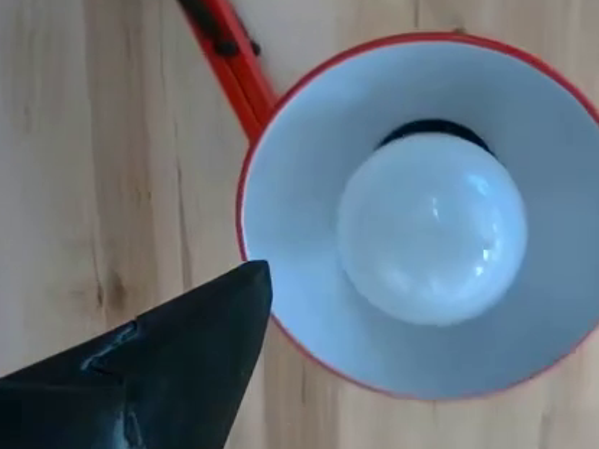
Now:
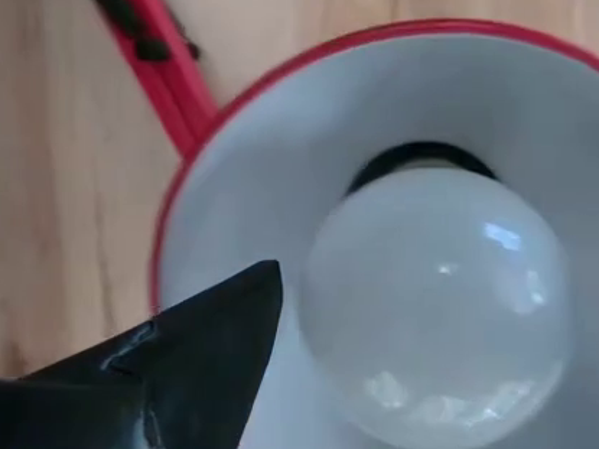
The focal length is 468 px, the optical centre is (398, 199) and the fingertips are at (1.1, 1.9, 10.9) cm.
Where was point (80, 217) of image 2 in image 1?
[166, 177]
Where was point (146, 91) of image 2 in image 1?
[220, 80]
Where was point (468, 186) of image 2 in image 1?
[457, 151]
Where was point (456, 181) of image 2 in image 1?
[449, 146]
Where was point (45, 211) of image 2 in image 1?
[140, 173]
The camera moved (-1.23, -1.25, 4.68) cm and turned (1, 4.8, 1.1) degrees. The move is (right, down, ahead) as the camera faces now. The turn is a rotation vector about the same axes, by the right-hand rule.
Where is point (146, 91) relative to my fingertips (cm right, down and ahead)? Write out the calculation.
Match in image 1: (220, 80)
Lens distortion: small
Corrected for the turn = (220, 80) rotated by (-1, -4.8, -1.1) degrees = (172, 88)
Disparity in x = 172 - 146 = 26 px
Pixels from centre = 172 - 398 = -226 px
Depth = (focal length * move right - pixels from centre * move ahead) / disparity = (468 * (-1.23) - (-226) * 4.68) / 26 = (-575.64 - (-1057.68)) / 26 = 482.04 / 26 = 18.5 cm
Right of the camera = (x - centre x) * depth / focal length = (146 - 398) * 18.5 / 468 = -10.0 cm
Down from the camera = (y - centre y) * depth / focal length = (91 - 199) * 18.5 / 468 = -4.3 cm
Offset = (right, down, depth) - fingertips = (-10.0, -4.3, 18.5) - (1.1, 1.9, 10.9) = (-11.1, -6.2, 7.6) cm
Would the fingertips close on that exact spot? no
